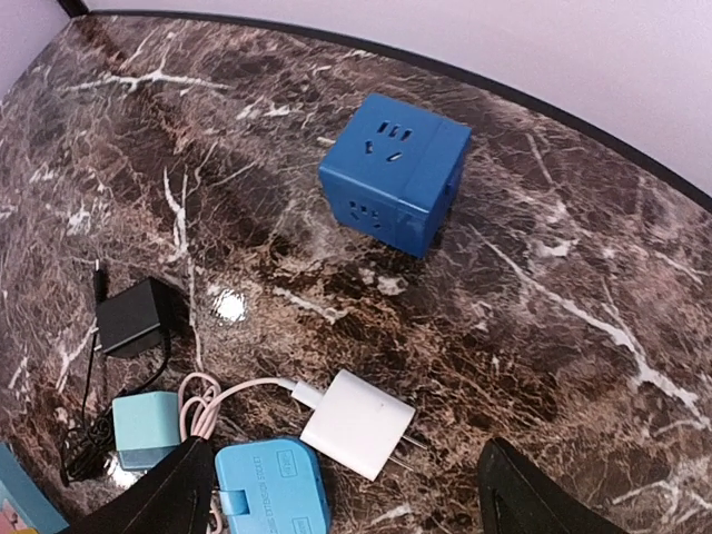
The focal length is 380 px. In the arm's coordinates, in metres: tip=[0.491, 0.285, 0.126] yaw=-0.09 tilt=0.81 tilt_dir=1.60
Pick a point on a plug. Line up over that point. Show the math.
Plug: at (357, 425)
Going straight down, the gripper lands at: (367, 437)
Offset right in the image ≈ -0.006 m
Offset up in the image ≈ 0.007 m
Image right, in the arm's axes = (cos(yaw), sin(yaw)) = (cos(-0.09), sin(-0.09)) = (0.996, -0.090)
Image up, in the arm's axes = (-sin(yaw), cos(yaw)) = (0.090, 0.996)
Move = offset right * image right + offset up * image up = -0.006 * (0.996, -0.090) + 0.007 * (0.090, 0.996) = (-0.005, 0.008) m
Goal = tip + move = (0.491, 0.285) + (-0.005, 0.008) = (0.486, 0.293) m
Distance to move = sqrt((-0.005)^2 + 0.008^2) = 0.009 m
Already lined up (within 0.02 m)? 0.009 < 0.02, so yes
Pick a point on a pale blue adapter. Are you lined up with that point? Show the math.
Pale blue adapter: at (147, 425)
Going straight down, the gripper lands at: (367, 437)
Offset right in the image ≈ -0.123 m
Offset up in the image ≈ -0.002 m
Image right, in the arm's axes = (cos(yaw), sin(yaw)) = (cos(-0.09), sin(-0.09)) = (0.996, -0.090)
Image up, in the arm's axes = (-sin(yaw), cos(yaw)) = (0.090, 0.996)
Move = offset right * image right + offset up * image up = -0.123 * (0.996, -0.090) + (-0.002) * (0.090, 0.996) = (-0.123, 0.009) m
Goal = tip + move = (0.491, 0.285) + (-0.123, 0.009) = (0.368, 0.294) m
Distance to move = sqrt((-0.123)^2 + 0.009^2) = 0.123 m
Lined up (within 0.02 m)? 0.123 >= 0.02, so no
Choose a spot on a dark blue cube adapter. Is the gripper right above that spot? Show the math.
Dark blue cube adapter: at (392, 169)
Going straight down, the gripper lands at: (367, 437)
Offset right in the image ≈ 0.016 m
Offset up in the image ≈ 0.120 m
Image right, in the arm's axes = (cos(yaw), sin(yaw)) = (cos(-0.09), sin(-0.09)) = (0.996, -0.090)
Image up, in the arm's axes = (-sin(yaw), cos(yaw)) = (0.090, 0.996)
Move = offset right * image right + offset up * image up = 0.016 * (0.996, -0.090) + 0.120 * (0.090, 0.996) = (0.027, 0.118) m
Goal = tip + move = (0.491, 0.285) + (0.027, 0.118) = (0.518, 0.403) m
Distance to move = sqrt(0.027^2 + 0.118^2) = 0.121 m
Lined up (within 0.02 m)? 0.121 >= 0.02, so no
